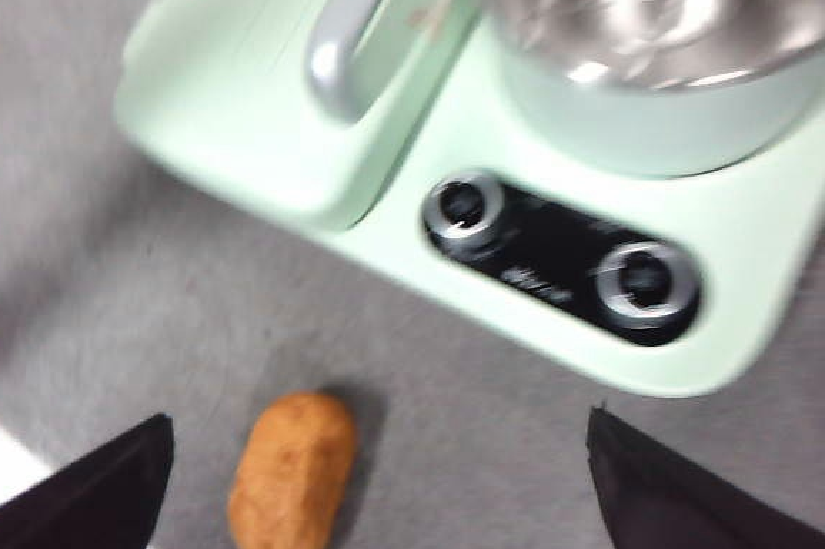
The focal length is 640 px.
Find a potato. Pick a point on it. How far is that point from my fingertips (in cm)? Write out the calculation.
Where the fingertips would meet: at (384, 433), depth: about 12.3 cm
Potato: at (300, 452), depth: about 32.0 cm
Forward = object depth - fingertip depth = 32.0 - 12.3 = 19.7 cm
Right of the fingertips: about -4.0 cm
Down from the fingertips: about 5.7 cm
Total distance = sqrt(forward^2 + right^2 + down^2) = sqrt(19.7^2 + (-4.0)^2 + 5.7^2) = 20.9 cm
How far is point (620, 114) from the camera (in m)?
0.25
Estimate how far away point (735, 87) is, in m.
0.22
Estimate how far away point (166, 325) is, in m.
0.42
